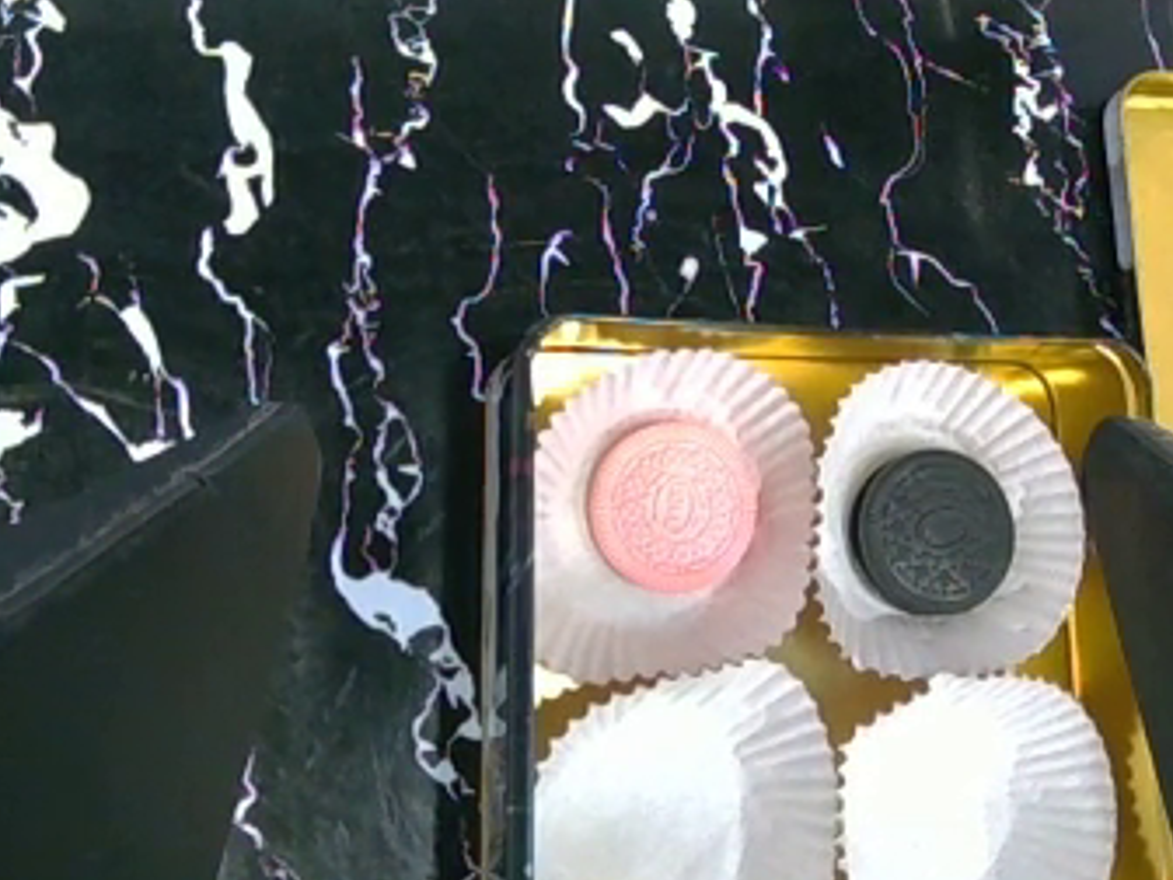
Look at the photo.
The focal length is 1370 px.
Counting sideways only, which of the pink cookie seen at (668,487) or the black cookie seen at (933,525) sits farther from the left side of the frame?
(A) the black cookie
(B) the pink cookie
A
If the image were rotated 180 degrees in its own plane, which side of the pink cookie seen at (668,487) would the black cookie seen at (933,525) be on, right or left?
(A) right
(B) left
B
